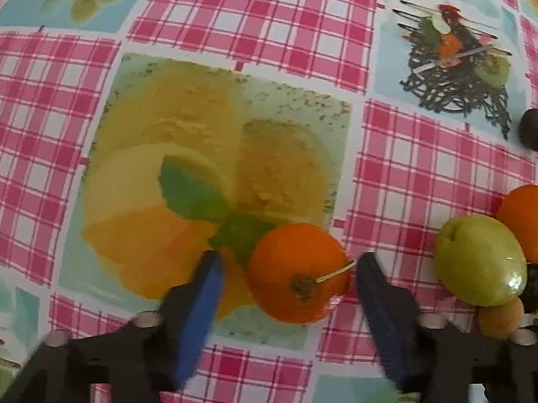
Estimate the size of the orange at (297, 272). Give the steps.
Actual size ≈ 3.6 cm
Opposite edges: (265, 311), (330, 235)
Apparent size = √((330 − 265)² + (311 − 235)²) = 100 px
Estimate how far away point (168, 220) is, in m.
0.13
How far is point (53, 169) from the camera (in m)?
0.12
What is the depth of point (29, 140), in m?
0.12
